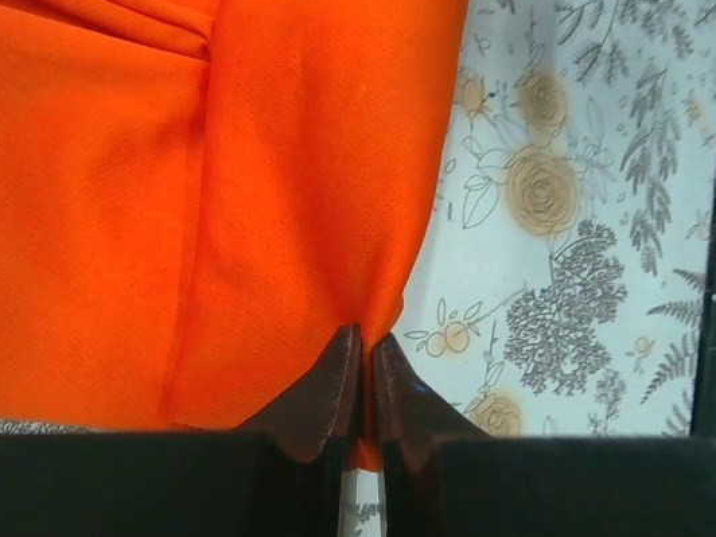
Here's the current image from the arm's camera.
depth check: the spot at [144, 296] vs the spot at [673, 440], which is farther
The spot at [144, 296]
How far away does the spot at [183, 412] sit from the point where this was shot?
16.7 cm
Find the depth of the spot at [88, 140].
16.6 cm
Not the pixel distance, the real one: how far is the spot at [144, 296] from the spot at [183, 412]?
3.9 cm
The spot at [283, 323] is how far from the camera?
15.9 cm
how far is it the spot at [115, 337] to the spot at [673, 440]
16.5 cm
